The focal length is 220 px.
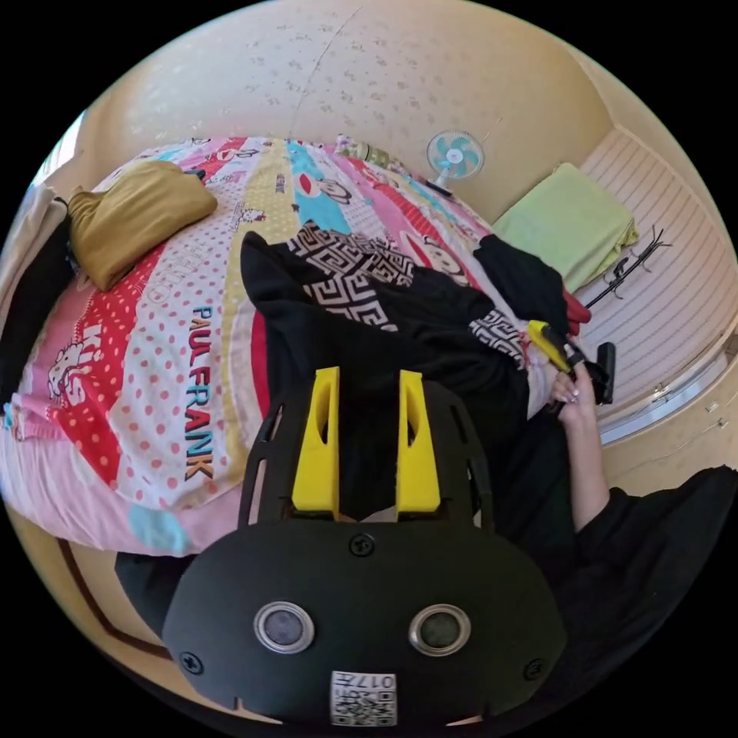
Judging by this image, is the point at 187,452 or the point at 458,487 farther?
the point at 187,452

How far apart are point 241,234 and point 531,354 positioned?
66.1 cm

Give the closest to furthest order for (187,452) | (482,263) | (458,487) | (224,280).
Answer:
(458,487)
(187,452)
(224,280)
(482,263)

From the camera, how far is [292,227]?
34.3 cm

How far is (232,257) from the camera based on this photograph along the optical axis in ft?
0.835

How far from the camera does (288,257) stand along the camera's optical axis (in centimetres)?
25.8

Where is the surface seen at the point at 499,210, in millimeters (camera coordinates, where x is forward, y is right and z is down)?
(1639, 1315, -1728)

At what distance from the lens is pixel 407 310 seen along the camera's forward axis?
0.294 meters

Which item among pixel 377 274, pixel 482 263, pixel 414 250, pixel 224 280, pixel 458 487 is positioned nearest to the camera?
pixel 458 487

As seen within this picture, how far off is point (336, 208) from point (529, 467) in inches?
30.67

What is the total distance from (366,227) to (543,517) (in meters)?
0.761

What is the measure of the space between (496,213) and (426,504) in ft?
8.823

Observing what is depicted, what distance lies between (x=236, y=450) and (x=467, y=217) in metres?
1.534

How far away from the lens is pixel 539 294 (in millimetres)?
550

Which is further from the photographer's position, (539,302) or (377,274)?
(539,302)

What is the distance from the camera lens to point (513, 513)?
1.146 ft

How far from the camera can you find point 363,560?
0.139 feet

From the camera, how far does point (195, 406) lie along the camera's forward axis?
0.508 feet

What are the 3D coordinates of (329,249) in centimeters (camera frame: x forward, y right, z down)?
(30.8, -7.0, -20.1)

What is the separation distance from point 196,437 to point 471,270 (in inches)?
28.96

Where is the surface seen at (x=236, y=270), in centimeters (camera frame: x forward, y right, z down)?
(24.8, -19.2, -14.7)

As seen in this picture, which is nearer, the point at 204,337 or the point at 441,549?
the point at 441,549

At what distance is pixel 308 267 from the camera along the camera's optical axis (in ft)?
0.866
